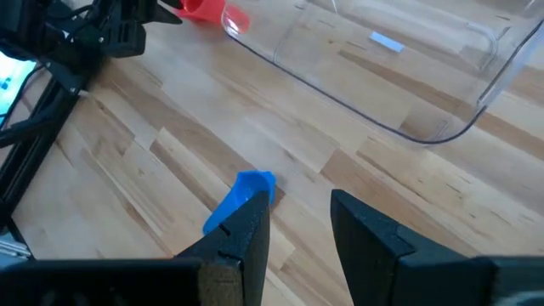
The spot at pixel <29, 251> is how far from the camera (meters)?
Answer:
about 0.53 meters
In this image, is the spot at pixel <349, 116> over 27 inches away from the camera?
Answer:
no
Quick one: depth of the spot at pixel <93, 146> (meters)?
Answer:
about 0.50 meters
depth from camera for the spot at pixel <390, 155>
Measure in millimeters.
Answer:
about 307 millimeters
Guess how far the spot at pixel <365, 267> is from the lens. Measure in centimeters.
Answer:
about 7 centimeters
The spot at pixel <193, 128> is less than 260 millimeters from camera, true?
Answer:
no
